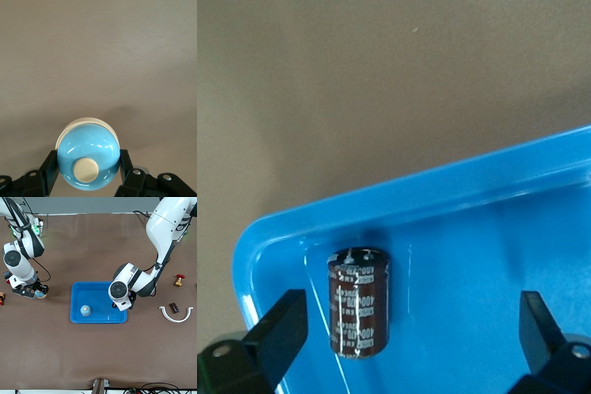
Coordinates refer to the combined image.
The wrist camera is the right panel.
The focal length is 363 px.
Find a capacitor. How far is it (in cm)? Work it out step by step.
Pixel: (358, 301)
Edges: (358, 247), (358, 358)
Size in pixels = 358 − 247 = 111 px
Actual size ≈ 5.2 cm
Distance = focal length × actual size ÷ size in pixels = 363 × 5.2 ÷ 111 = 17.0 cm
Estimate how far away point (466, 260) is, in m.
0.178
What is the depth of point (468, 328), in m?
0.184
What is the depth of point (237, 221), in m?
0.218
